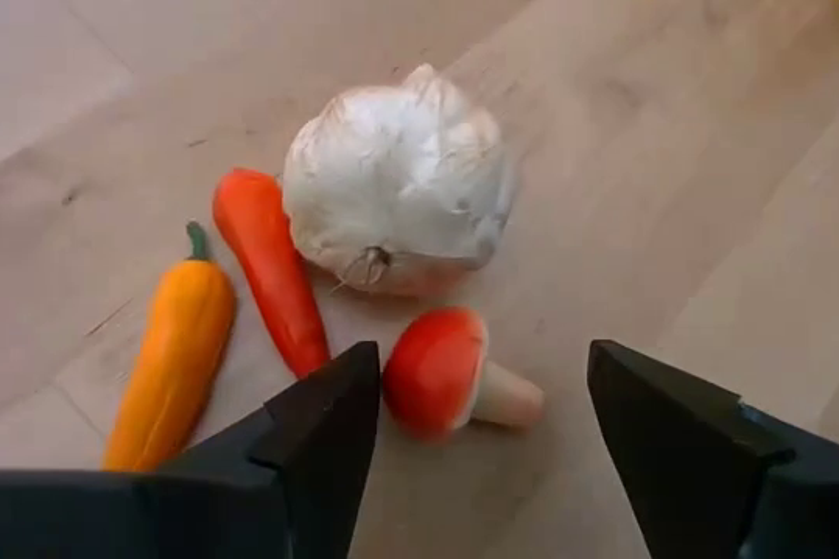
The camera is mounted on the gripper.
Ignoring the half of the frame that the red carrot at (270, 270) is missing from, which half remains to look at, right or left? left
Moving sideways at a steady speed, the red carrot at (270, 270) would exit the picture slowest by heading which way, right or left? right
